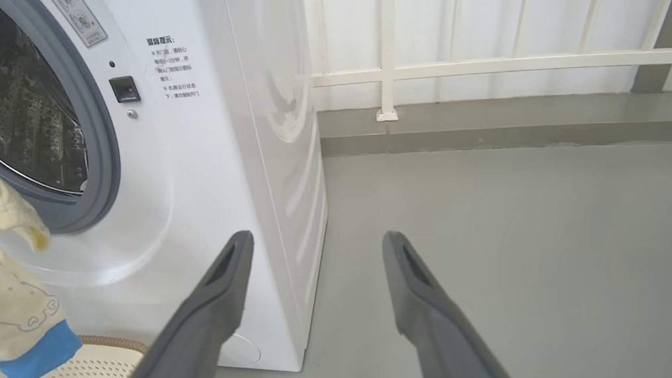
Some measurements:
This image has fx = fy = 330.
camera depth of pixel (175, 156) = 28.0 cm
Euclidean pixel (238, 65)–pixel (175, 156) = 9.7 cm
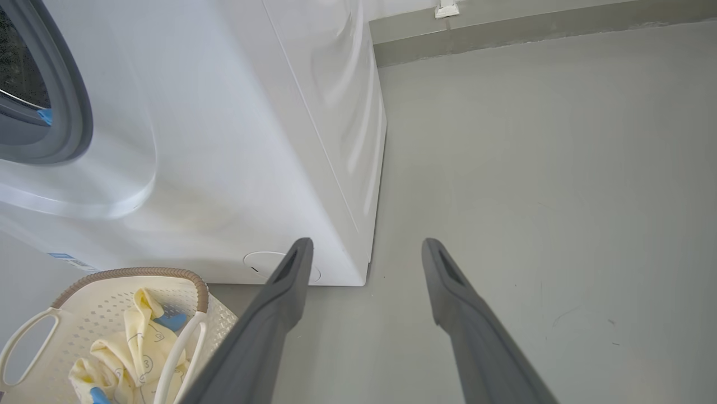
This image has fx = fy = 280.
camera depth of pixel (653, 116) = 46.7 cm
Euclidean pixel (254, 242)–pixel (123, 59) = 20.6 cm
